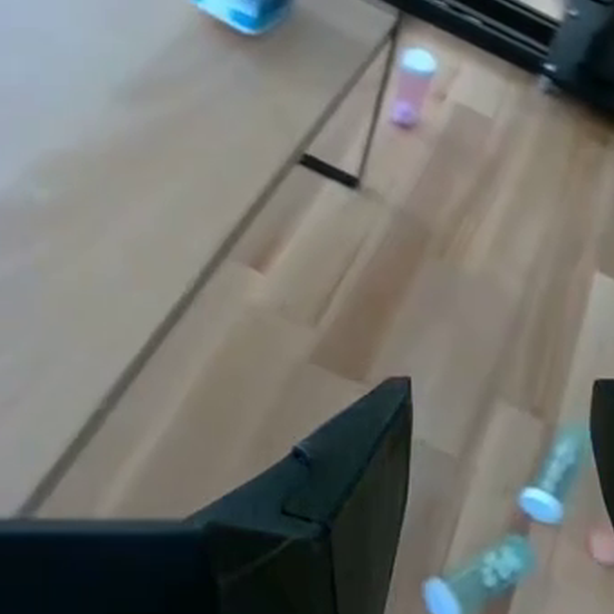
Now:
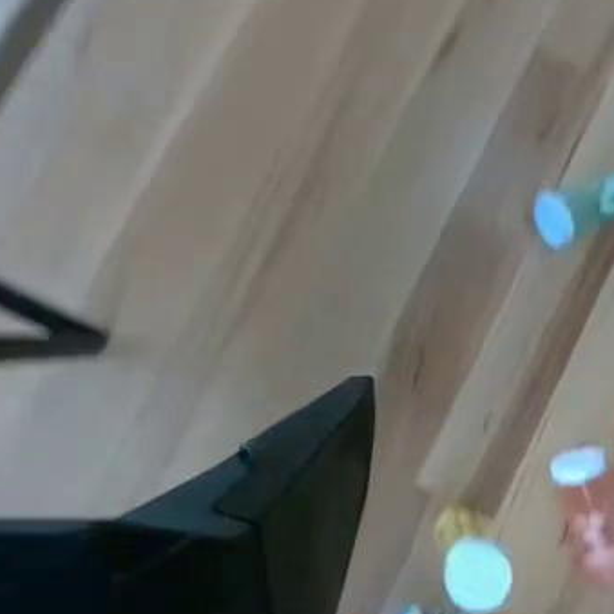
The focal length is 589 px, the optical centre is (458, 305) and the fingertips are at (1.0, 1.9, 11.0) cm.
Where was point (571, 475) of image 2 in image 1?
out of view
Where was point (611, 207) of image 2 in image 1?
[493, 579]
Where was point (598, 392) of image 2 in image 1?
out of view
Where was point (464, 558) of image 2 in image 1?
out of view
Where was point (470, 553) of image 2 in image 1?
out of view
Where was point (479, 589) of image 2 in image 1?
out of view
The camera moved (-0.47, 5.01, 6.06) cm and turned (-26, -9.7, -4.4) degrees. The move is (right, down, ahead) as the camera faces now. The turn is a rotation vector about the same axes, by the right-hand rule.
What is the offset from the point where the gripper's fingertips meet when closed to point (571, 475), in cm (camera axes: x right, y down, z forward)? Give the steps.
Same point in image 1: out of view, so can't triangulate
Estimated depth ≈ 28.0 cm
Right of the camera = (x − centre x) × depth ÷ focal length = (571 − 458) × 28.0 ÷ 589 = 5.4 cm
Down from the camera = (y − centre y) × depth ÷ focal length = (475 − 305) × 28.0 ÷ 589 = 8.1 cm
Offset = (right, down, depth) − fingertips = (5.4, 8.1, 28.0) − (1.0, 1.9, 11.0) = (4.4, 6.2, 17.0) cm
Between the fingers? no
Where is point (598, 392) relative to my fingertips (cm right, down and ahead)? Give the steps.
Same point in image 1: out of view, so can't triangulate
Estimated depth ≈ 30.1 cm
Right of the camera = (x − centre x) × depth ÷ focal length = (598 − 458) × 30.1 ÷ 589 = 7.2 cm
Down from the camera = (y − centre y) × depth ÷ focal length = (392 − 305) × 30.1 ÷ 589 = 4.4 cm
Offset = (right, down, depth) − fingertips = (7.2, 4.4, 30.1) − (1.0, 1.9, 11.0) = (6.2, 2.5, 19.1) cm
Between the fingers? no
